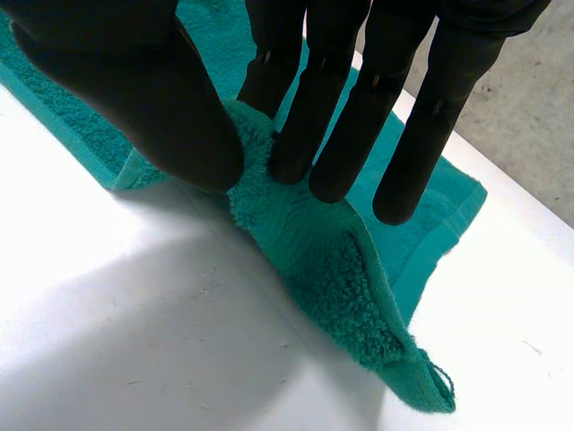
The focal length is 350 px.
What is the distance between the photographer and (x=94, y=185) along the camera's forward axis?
166 mm

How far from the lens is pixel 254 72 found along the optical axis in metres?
0.13

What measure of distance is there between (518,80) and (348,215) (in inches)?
20.84

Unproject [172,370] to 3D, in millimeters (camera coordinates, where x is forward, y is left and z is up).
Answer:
(133, 42, -60)

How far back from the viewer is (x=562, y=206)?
21.07 inches

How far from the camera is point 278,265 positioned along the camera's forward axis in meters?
0.17

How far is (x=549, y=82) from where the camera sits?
500mm

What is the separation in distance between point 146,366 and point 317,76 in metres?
0.12

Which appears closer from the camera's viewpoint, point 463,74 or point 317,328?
point 463,74

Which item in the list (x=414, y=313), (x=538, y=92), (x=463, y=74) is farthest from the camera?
(x=538, y=92)

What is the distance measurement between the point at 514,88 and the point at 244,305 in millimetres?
566

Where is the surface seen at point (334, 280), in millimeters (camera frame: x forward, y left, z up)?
(158, -23, -30)

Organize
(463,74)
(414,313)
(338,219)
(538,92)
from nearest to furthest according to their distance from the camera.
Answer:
(463,74) < (338,219) < (414,313) < (538,92)

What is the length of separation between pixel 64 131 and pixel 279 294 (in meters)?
0.14

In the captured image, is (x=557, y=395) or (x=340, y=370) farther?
(x=557, y=395)

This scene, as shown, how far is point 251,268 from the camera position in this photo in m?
0.17

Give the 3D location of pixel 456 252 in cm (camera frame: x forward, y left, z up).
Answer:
(28.4, -13.9, -3.2)

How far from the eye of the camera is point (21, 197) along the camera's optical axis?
0.15m

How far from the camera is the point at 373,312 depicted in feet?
0.50

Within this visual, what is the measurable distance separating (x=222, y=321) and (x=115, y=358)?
43 millimetres

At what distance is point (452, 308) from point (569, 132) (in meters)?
0.44

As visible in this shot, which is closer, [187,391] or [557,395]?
[187,391]

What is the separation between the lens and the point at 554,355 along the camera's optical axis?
0.829 ft
